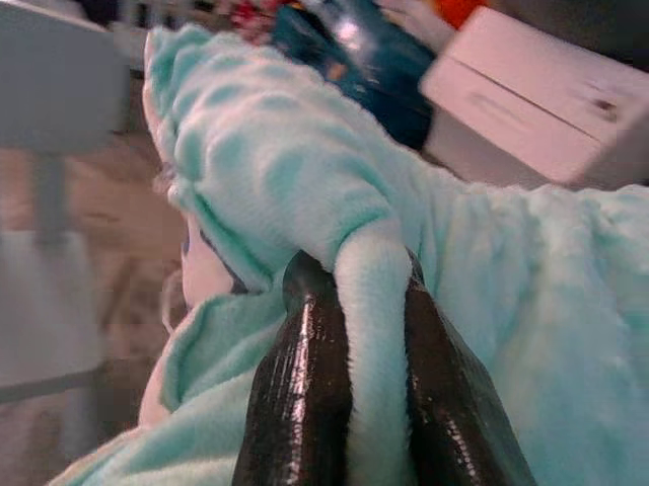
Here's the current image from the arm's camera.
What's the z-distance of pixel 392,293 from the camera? 6.7 centimeters.
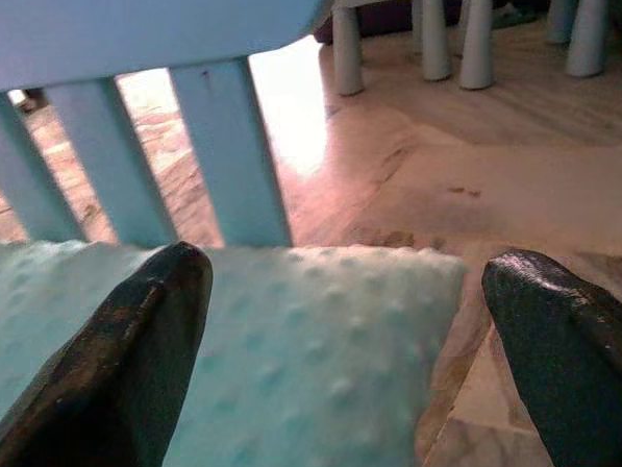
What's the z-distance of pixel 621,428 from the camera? 6.2 centimeters.
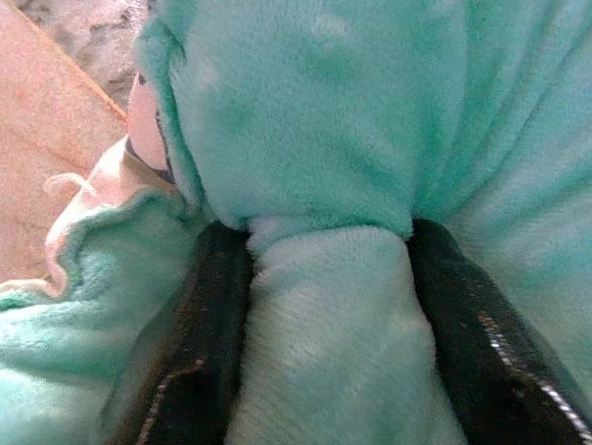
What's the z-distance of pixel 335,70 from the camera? 6.7 centimeters.
